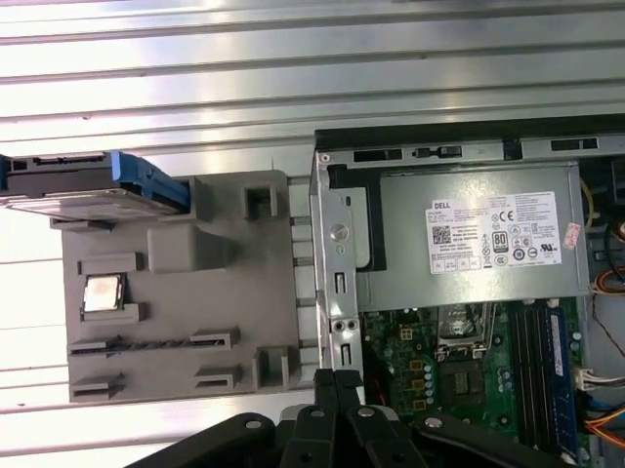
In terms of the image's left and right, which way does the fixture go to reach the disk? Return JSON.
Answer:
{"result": "left"}
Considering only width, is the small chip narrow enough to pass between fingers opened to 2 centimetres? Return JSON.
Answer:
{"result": false}
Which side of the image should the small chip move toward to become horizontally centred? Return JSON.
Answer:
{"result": "right"}
